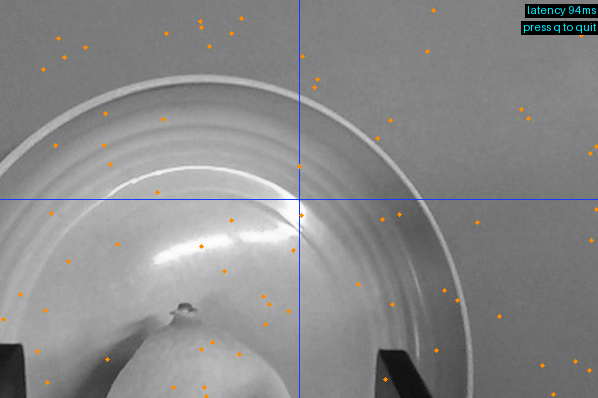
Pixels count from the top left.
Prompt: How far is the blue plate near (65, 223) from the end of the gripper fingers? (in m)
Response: 0.075

